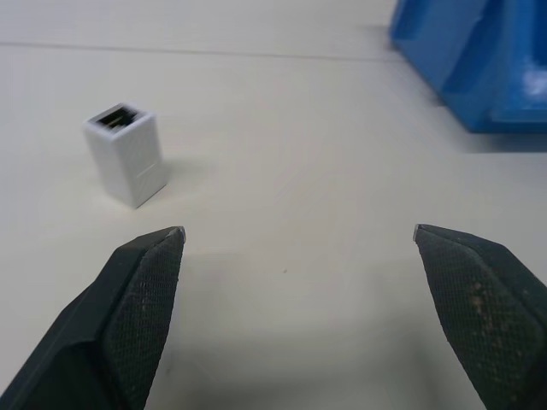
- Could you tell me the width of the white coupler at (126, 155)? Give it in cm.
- 2.7 centimeters wide.
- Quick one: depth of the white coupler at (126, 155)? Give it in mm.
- About 128 millimeters from the camera.
